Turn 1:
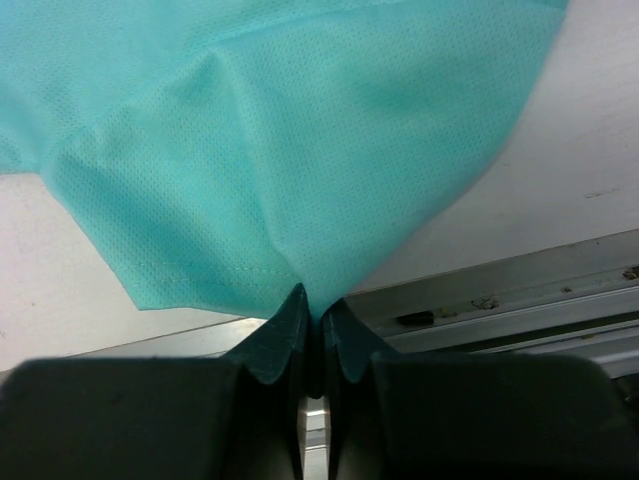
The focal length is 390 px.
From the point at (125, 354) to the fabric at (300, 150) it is 4.8 in.
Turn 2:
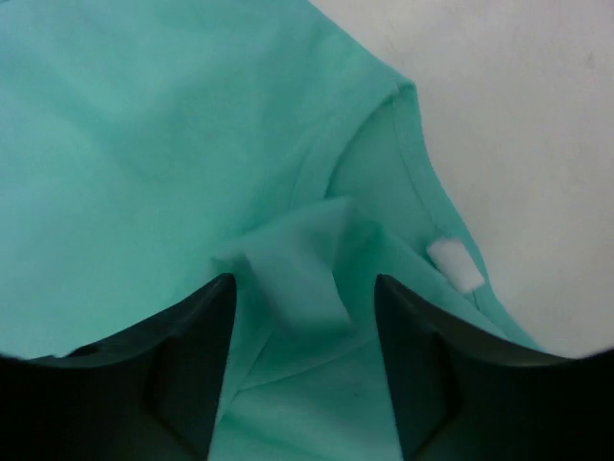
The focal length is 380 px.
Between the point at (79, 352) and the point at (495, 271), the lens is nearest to the point at (79, 352).
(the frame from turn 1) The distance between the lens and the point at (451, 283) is 5.9 in.
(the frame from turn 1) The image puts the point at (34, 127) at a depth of 5.9 in.
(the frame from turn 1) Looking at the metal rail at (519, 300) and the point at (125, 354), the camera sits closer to the metal rail at (519, 300).
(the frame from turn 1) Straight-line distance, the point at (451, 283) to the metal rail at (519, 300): 1.1 in.
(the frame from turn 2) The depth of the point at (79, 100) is 7.0 in.
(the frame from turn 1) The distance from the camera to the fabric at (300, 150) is 5.4 in.
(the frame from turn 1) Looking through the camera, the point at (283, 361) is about 3.0 in away.
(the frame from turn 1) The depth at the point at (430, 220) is 5.6 in.
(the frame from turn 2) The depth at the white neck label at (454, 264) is 7.0 in.
